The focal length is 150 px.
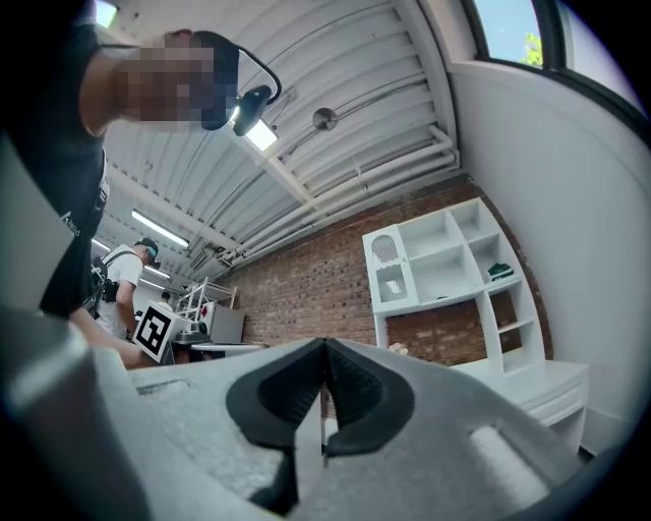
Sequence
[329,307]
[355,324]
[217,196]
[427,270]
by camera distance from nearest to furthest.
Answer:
[427,270] → [355,324] → [329,307] → [217,196]

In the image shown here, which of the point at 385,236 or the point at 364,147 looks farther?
the point at 364,147

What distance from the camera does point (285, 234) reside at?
7.210 feet

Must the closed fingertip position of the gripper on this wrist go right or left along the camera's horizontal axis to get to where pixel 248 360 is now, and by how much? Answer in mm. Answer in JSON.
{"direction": "left", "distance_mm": 36}

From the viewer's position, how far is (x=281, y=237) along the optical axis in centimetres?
228.0

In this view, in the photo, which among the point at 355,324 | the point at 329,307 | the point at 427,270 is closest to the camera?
the point at 427,270

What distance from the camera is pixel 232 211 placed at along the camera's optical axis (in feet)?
7.449

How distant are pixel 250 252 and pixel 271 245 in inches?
20.13

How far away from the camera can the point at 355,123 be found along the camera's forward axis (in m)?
1.271

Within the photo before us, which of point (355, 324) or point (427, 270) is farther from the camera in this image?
point (355, 324)

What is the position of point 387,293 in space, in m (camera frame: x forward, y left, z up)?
(1.001, -0.410, -0.228)

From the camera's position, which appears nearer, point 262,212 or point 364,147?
point 364,147

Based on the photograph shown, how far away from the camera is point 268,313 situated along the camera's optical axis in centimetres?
206.3

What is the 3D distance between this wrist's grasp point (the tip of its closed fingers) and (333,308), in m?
1.512

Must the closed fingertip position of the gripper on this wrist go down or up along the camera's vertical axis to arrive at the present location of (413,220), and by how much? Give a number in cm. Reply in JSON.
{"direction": "up", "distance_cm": 37.0}

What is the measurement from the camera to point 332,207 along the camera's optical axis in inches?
70.09

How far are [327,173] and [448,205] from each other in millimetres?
1453

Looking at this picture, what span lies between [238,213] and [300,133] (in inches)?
65.24

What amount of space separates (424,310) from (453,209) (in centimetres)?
82.4

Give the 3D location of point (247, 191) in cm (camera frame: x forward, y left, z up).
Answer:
(198.0, 115.3, 99.4)

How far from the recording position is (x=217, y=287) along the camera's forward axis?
2460 millimetres

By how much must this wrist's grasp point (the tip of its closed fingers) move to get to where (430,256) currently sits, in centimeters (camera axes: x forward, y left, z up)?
(86.6, -74.2, 7.7)

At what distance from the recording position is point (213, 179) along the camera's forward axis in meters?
1.712

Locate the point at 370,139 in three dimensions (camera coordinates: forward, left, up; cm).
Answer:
(141.8, -48.3, 133.6)

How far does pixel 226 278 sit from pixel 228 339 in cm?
201.7

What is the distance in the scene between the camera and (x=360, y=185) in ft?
5.381

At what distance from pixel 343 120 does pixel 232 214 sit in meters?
2.174
